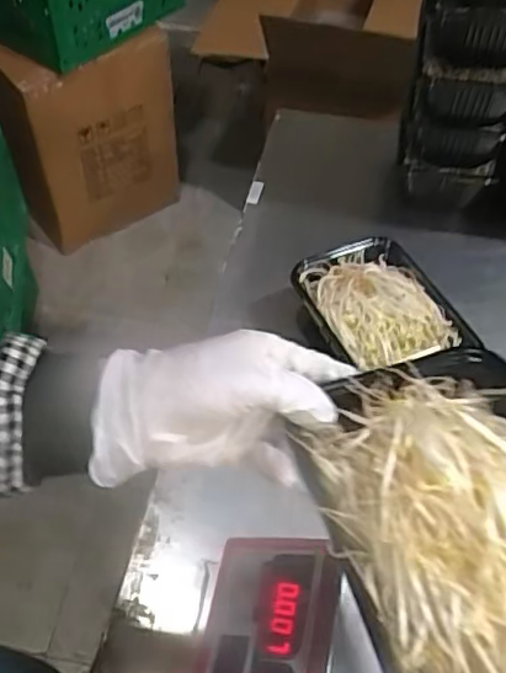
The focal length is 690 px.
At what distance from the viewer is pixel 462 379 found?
36.9 centimetres

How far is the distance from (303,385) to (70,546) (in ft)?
4.02

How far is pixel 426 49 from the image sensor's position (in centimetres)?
69.9

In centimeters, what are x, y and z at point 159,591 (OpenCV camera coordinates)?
(-7.6, 20.7, 55.8)

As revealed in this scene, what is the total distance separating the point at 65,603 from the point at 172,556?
92.6 centimetres

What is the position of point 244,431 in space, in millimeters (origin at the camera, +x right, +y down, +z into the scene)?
(-5, 50, 360)

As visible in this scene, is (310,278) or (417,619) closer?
(417,619)

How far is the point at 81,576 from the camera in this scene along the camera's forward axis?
1.39 metres

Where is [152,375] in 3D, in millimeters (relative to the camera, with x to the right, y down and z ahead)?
(-50, 19, 334)

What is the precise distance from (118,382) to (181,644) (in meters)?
0.29

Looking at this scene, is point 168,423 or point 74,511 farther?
point 74,511

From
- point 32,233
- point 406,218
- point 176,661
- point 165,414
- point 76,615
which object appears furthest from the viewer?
point 32,233

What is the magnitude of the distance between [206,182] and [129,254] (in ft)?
1.27

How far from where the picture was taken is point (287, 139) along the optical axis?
90.2cm

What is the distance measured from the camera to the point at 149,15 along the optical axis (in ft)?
5.00

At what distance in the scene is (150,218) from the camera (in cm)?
199.4

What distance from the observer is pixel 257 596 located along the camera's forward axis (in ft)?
1.67

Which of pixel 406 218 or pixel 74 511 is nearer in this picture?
pixel 406 218

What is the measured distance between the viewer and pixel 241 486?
2.004 ft

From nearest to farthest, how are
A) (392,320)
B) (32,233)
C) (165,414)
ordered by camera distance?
(165,414), (392,320), (32,233)

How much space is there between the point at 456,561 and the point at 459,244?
0.57m

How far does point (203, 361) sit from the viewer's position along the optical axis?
0.34 metres

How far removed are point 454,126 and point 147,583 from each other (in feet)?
1.81
